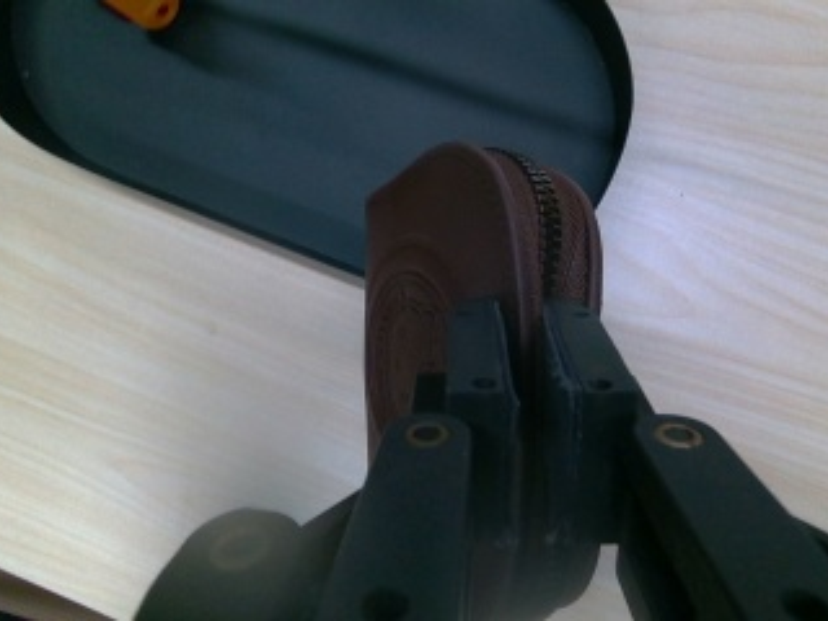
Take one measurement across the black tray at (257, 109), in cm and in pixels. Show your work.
True size ≈ 26.2 cm
Edges: (24, 137), (624, 137)
Size in the image = 624 − 24 = 600 px
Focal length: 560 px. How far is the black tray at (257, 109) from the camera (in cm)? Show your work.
Depth = focal length × true size ÷ size in the image = 560 × 26.2 ÷ 600 = 24.5 cm
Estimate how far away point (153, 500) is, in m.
0.269
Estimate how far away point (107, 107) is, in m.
0.265
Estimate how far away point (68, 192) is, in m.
0.268
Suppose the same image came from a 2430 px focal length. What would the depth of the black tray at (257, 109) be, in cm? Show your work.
Depth = focal length × true size ÷ size in the image = 2430 × 26.2 ÷ 600 = 106.1 cm
